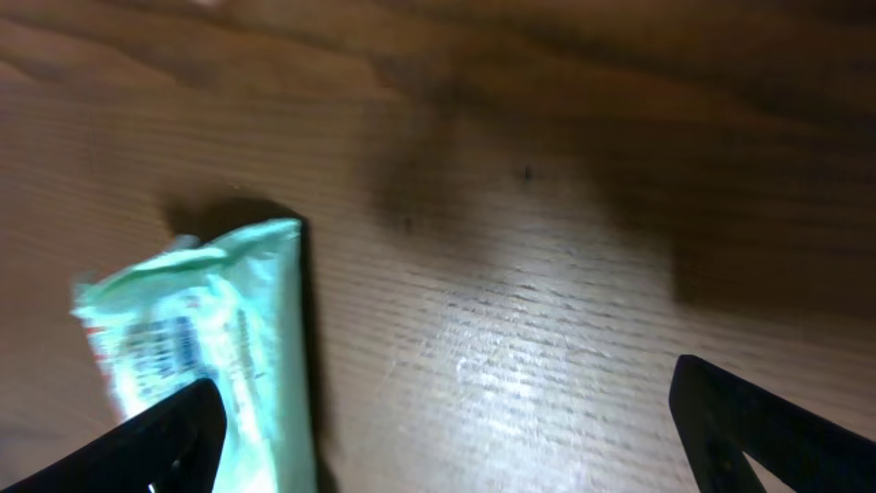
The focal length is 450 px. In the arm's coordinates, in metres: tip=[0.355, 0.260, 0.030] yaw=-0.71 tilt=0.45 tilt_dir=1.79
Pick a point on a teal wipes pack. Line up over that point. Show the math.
Teal wipes pack: at (193, 317)
Spot straight below the gripper: (486, 338)
Error right in the image ≈ -0.082 m
Error up in the image ≈ 0.006 m
Image right, in the arm's axes = (cos(yaw), sin(yaw)) = (cos(-0.71), sin(-0.71)) = (0.758, -0.652)
Image up, in the arm's axes = (-sin(yaw), cos(yaw)) = (0.652, 0.758)
Move = error right · image right + error up · image up = -0.082 · (0.758, -0.652) + 0.006 · (0.652, 0.758) = (-0.058, 0.058) m
Target = tip + move = (0.355, 0.260) + (-0.058, 0.058) = (0.297, 0.318) m
Distance to move = √((-0.058)² + 0.058²) = 0.082 m
Already lined up (within 0.02 m)? 0.082 ≥ 0.02, so no
